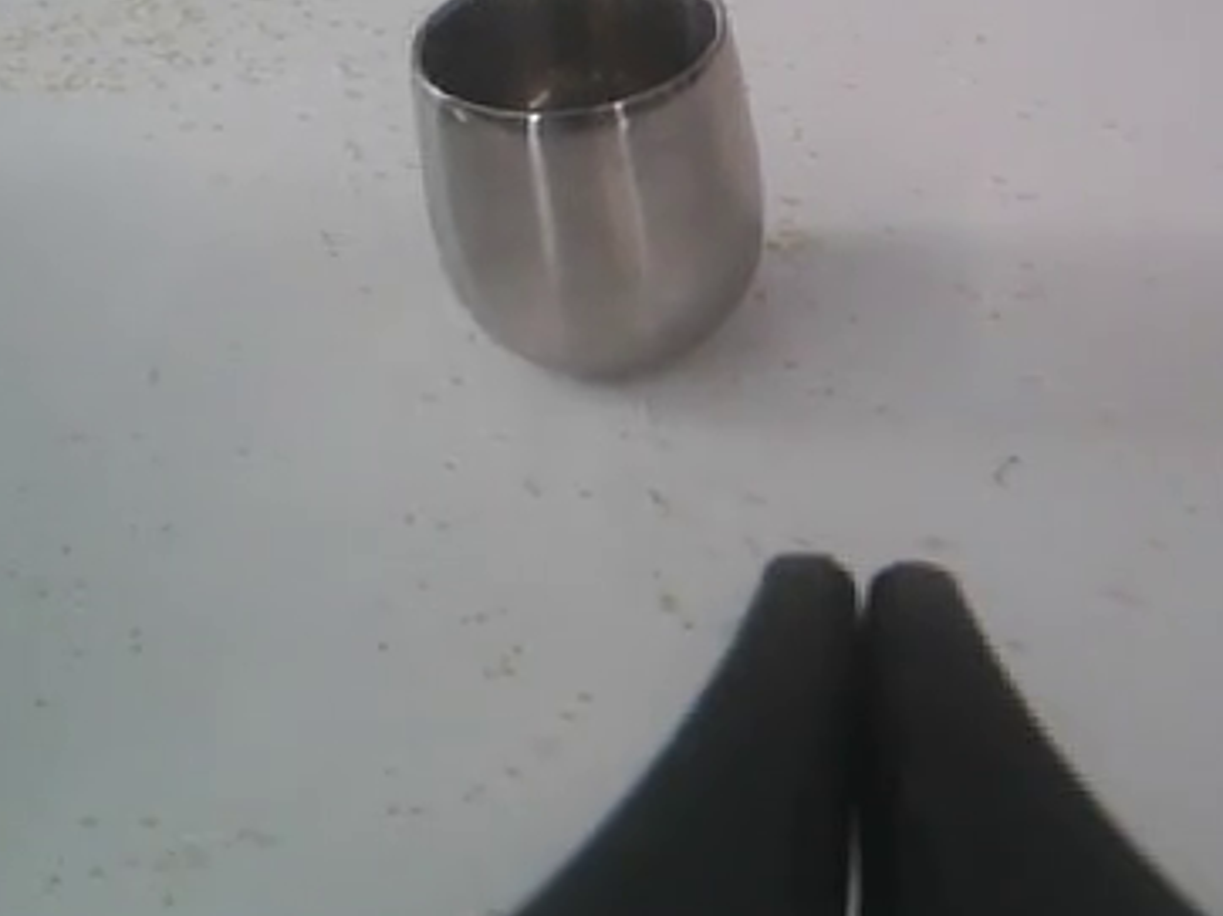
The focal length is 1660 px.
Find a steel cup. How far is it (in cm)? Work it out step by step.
Position in the image: (586, 170)
Edge pixels: (427, 193), (755, 146)
Size in pixels = √((755 - 427)² + (193 - 146)²) = 331 px
True size ≈ 7.4 cm
Depth = focal length · true size / size in pixels = 1660 · 7.4 / 331 = 37.1 cm
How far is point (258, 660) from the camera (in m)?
0.33
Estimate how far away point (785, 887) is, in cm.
7.7
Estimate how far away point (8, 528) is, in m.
0.37
